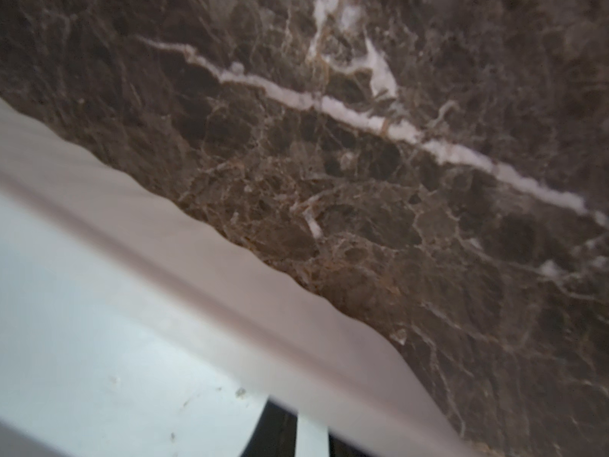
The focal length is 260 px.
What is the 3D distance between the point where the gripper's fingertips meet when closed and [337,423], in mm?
17

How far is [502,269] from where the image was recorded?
99mm

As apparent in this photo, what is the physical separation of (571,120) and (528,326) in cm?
7.5

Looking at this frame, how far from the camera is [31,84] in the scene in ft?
0.31

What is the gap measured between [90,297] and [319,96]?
0.364 ft

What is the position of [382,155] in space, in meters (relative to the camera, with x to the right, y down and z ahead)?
(0.029, -0.025, 0.095)

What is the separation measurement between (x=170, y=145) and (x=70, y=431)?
11.7cm

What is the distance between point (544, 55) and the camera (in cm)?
8.9

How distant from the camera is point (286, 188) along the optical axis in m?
0.10

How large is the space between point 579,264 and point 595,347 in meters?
0.03

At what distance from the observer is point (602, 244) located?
9.7 cm

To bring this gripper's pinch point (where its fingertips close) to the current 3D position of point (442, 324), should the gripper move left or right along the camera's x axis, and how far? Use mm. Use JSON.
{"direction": "right", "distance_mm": 53}

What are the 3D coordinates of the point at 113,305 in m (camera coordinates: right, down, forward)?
(-0.072, 0.027, 0.099)

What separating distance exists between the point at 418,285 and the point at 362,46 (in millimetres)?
85

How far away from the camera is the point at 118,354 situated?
10.2 centimetres

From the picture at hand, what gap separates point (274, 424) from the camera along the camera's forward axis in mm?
65

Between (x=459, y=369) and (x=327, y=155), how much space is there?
97 millimetres

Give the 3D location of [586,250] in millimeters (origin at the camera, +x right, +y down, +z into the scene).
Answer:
(110, 8, 97)

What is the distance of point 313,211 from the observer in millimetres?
98

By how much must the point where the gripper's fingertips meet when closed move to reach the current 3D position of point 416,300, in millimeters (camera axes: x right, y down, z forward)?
(42, -24, 6)

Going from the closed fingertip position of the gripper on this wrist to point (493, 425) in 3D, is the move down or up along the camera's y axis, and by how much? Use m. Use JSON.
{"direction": "down", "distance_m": 0.027}

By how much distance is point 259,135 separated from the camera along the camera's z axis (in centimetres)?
9.5
